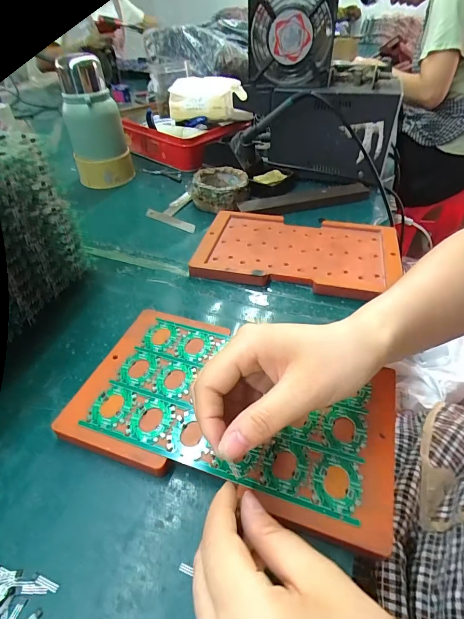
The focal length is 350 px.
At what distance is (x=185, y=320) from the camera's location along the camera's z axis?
0.341 m

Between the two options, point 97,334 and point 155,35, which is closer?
point 97,334

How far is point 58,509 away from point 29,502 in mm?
21

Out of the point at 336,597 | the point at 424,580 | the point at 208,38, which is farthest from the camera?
the point at 208,38

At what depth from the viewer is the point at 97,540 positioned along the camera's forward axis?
21.8cm

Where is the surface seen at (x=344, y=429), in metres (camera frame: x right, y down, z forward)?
(0.082, 0.087, 0.253)

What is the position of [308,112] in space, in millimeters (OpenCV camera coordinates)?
(111, -287, 511)

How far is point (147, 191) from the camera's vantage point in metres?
0.577

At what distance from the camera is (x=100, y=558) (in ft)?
0.693

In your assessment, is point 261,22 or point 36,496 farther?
point 261,22

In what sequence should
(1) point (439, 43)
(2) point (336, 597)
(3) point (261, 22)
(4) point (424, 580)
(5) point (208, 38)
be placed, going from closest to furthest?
(2) point (336, 597) → (4) point (424, 580) → (3) point (261, 22) → (5) point (208, 38) → (1) point (439, 43)

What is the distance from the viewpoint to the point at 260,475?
231 millimetres

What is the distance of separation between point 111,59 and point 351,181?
1045mm

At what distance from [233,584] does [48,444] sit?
19.3 cm

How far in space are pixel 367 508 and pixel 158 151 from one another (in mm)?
645

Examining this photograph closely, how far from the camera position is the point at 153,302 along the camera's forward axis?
38.0 centimetres

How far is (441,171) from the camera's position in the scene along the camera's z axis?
3.716 ft

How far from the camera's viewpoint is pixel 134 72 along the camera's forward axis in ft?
4.263

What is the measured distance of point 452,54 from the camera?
924 mm

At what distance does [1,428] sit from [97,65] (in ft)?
1.656

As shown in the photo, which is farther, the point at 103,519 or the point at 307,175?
the point at 307,175

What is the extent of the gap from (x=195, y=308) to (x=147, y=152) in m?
0.450

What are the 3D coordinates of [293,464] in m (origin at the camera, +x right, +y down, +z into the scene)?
(0.041, 0.104, 0.235)
